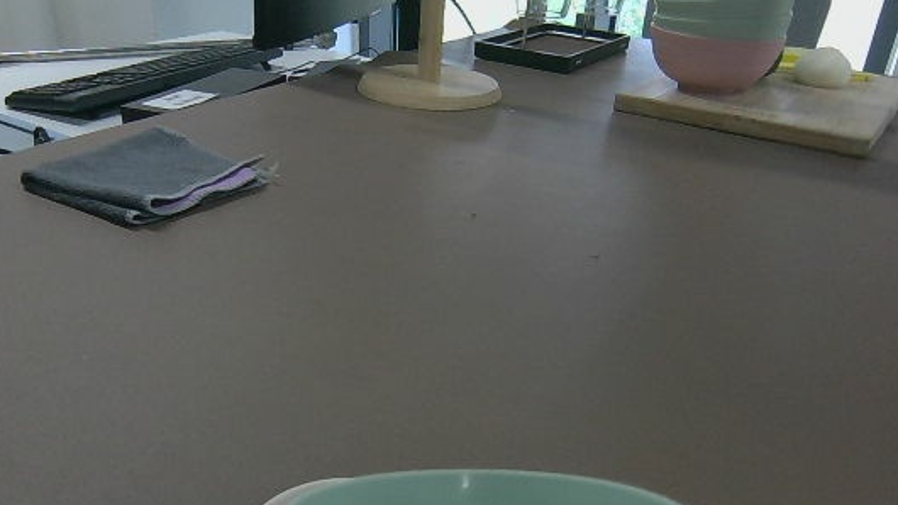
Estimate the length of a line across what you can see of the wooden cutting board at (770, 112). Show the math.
True span ≈ 26.4 cm
Edges: (619, 110), (893, 115)
Span in the image = √((893 - 619)² + (115 - 110)²) = 274 px
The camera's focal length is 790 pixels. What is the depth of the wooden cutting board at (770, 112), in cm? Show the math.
Depth = focal length · true span / span in the image = 790 · 26.4 / 274 = 76.1 cm
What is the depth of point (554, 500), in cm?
17.7
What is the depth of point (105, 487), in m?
0.290
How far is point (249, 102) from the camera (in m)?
0.757
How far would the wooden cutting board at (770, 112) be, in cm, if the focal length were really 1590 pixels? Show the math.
Depth = focal length · true span / span in the image = 1590 · 26.4 / 274 = 153.2 cm
